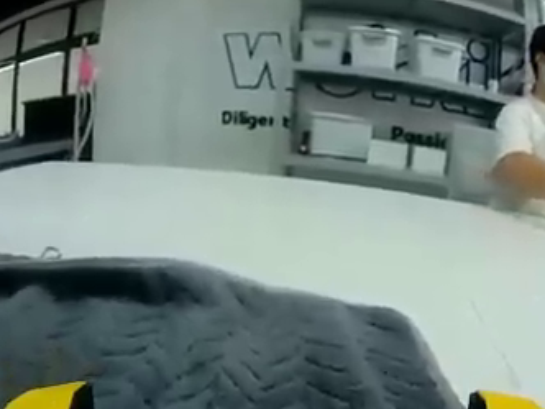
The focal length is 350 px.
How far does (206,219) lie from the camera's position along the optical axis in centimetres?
50.4

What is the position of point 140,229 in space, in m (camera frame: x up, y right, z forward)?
(-0.030, -0.173, 0.432)

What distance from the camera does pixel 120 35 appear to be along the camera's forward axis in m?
2.492

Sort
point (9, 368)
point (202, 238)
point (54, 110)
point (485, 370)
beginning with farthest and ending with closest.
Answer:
point (54, 110) → point (202, 238) → point (485, 370) → point (9, 368)

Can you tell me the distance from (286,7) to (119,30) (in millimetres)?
1396

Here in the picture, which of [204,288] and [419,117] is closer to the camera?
[204,288]

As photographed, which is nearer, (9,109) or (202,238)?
(202,238)

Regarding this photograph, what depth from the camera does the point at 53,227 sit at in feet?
1.346

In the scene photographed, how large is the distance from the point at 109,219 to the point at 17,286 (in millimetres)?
268

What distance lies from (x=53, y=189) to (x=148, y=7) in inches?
97.05

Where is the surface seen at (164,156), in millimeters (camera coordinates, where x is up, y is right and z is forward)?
(400, -875, 2737)

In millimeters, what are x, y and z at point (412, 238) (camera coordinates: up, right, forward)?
(-48, 209, 485)

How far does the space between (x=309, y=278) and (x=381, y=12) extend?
2.450 m

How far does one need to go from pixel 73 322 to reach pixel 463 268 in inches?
16.36

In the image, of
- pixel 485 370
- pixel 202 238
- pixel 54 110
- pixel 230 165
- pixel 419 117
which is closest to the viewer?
pixel 485 370

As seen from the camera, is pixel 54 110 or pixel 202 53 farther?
pixel 54 110

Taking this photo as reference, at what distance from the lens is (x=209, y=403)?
0.499 feet

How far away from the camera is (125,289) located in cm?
23.4

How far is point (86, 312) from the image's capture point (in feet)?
0.714

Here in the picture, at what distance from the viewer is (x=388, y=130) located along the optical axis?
2454mm

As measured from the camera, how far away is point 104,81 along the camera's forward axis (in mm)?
2586

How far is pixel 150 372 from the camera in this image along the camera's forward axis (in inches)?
6.68

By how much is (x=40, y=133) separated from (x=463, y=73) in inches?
162.78
